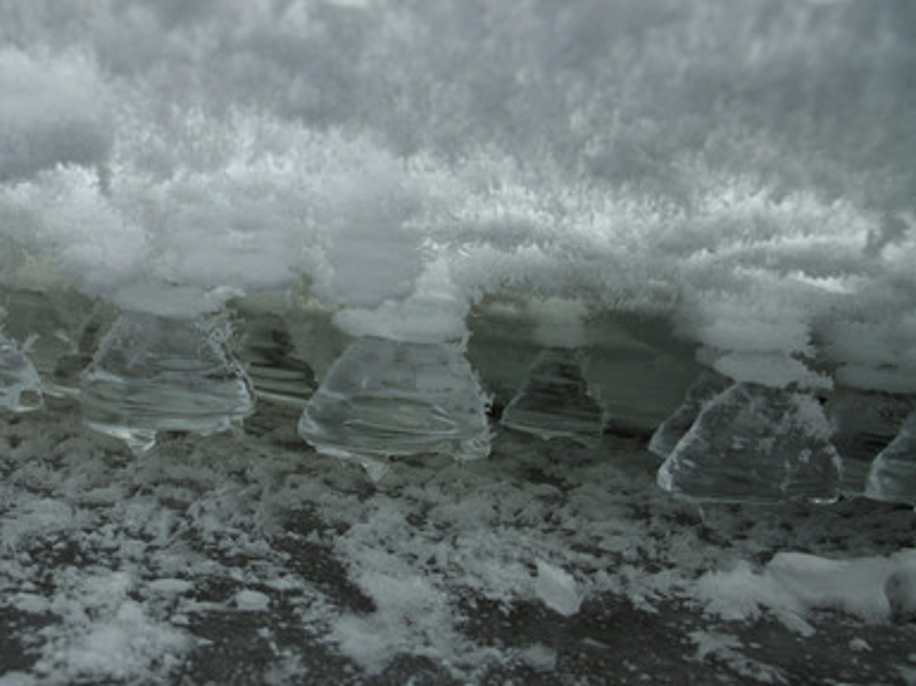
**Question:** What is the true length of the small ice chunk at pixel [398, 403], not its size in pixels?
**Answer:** 6.5 centimeters

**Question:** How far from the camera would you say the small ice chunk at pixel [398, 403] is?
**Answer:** 38.1 centimeters

